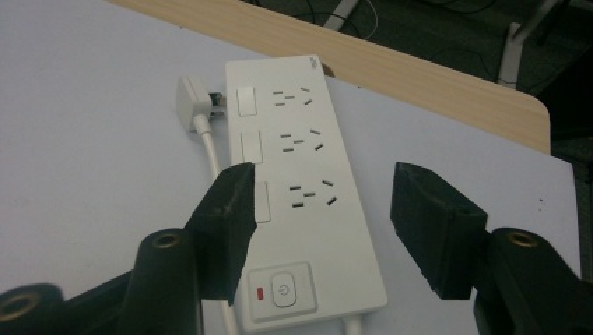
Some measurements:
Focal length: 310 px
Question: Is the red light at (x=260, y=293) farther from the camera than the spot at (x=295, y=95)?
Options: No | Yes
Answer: No

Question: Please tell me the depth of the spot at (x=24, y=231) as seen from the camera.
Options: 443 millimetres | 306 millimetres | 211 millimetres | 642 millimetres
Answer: 211 millimetres

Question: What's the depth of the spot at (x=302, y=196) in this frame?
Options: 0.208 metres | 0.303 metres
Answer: 0.208 metres

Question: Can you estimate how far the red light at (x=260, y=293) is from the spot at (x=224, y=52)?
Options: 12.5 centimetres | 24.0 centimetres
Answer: 24.0 centimetres

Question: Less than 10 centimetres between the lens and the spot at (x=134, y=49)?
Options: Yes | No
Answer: No

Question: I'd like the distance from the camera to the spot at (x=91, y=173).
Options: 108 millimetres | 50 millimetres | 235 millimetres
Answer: 235 millimetres

